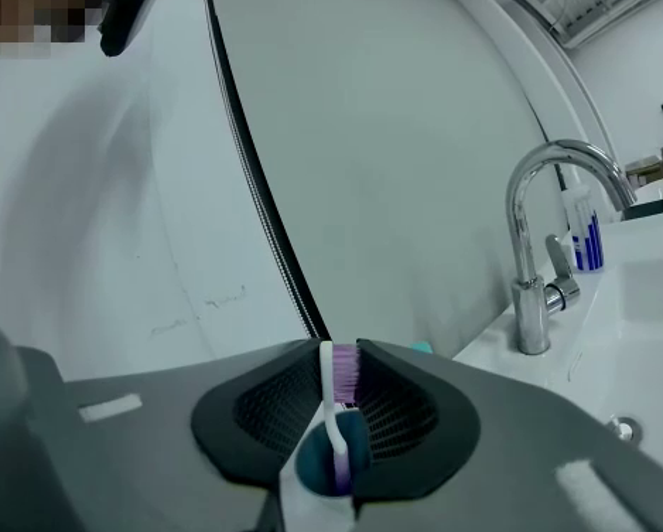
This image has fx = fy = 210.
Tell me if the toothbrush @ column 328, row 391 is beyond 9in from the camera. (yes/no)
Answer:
no
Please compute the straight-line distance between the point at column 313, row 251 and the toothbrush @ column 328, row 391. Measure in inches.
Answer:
12in
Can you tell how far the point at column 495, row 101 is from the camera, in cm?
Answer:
64cm
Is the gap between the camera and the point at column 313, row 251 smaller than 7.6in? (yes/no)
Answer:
no
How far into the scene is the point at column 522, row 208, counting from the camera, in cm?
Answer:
19cm
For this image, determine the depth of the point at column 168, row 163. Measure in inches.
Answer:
7in
